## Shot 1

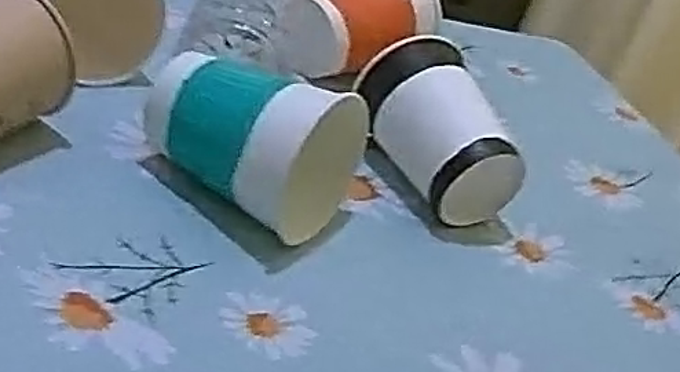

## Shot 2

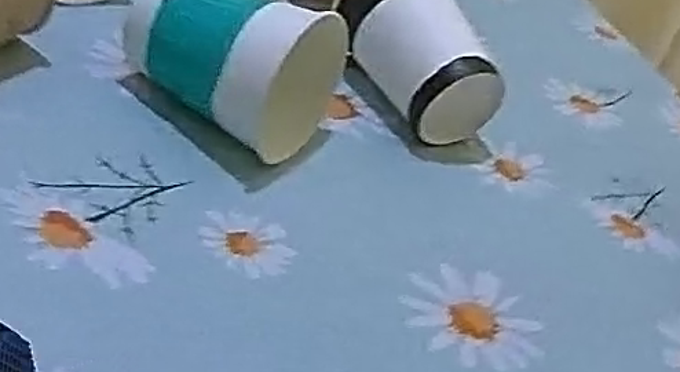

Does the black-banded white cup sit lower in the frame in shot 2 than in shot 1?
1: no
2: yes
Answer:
1
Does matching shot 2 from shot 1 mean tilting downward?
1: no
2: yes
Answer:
2
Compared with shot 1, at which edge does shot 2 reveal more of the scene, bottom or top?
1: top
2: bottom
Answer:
2
